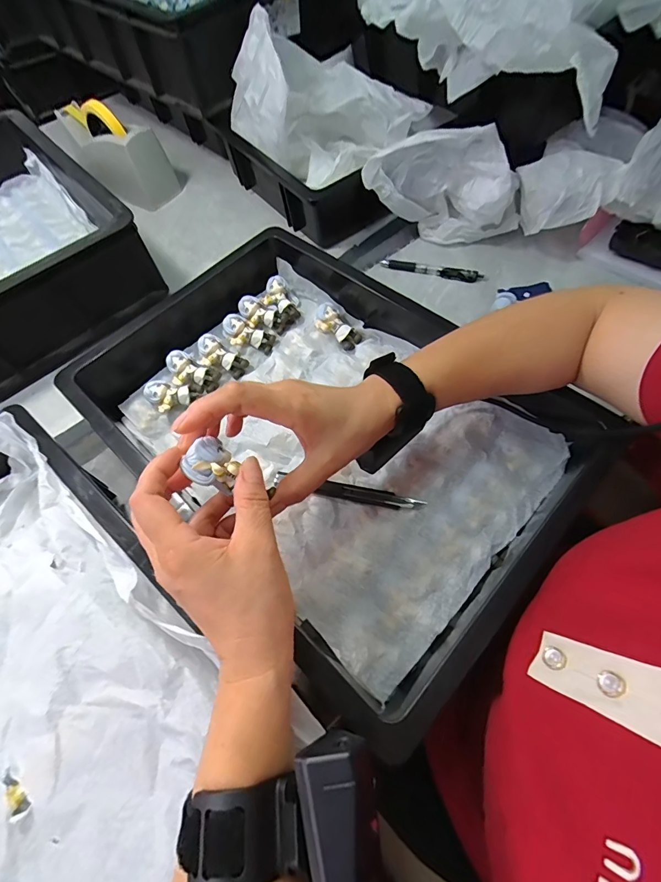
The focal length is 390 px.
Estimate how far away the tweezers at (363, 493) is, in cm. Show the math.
Opposite edges: (318, 487), (422, 506)
Real span across the view ≈ 10.1 cm
Span in pixels = √((422 - 318)² + (506 - 487)²) = 106 px
Distance = focal length · real span / span in pixels = 390 · 10.1 / 106 = 37.2 cm
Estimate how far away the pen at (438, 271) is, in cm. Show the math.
Opposite edges: (379, 263), (484, 278)
Real span across the view ≈ 14.6 cm
Span in pixels = √((484 - 379)² + (278 - 263)²) = 106 px
Distance = focal length · real span / span in pixels = 390 · 14.6 / 106 = 53.7 cm
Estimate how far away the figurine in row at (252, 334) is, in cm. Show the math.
Opposite edges: (222, 322), (272, 349)
Real span across the view ≈ 6.9 cm
Span in pixels = √((272 - 222)² + (349 - 322)²) = 57 px
Distance = focal length · real span / span in pixels = 390 · 6.9 / 57 = 47.2 cm
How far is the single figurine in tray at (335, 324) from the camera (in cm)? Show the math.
Opposite edges: (317, 308), (356, 346)
Real span across the view ≈ 6.4 cm
Span in pixels = √((356 - 317)² + (346 - 308)²) = 54 px
Distance = focal length · real span / span in pixels = 390 · 6.4 / 54 = 46.2 cm
